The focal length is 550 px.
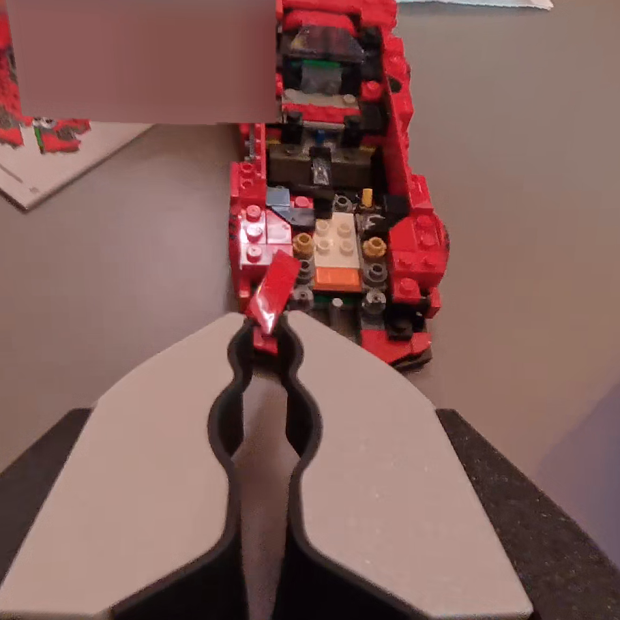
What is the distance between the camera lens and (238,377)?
0.330 feet

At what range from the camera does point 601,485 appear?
174mm

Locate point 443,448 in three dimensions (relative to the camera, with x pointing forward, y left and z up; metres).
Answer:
(0.086, -0.020, -0.022)

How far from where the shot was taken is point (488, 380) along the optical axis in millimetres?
188

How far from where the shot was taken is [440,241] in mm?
185

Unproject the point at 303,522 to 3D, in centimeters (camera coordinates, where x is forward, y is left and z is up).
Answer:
(7.2, 0.1, -2.9)

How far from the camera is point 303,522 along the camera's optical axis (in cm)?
7.2

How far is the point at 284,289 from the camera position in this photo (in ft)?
0.486

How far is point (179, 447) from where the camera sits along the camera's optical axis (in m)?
0.084

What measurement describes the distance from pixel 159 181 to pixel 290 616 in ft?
0.519

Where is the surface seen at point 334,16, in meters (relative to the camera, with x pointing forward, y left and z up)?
(0.239, -0.008, 0.118)

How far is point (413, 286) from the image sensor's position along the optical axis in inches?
6.90

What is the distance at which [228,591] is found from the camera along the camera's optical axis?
0.072 meters
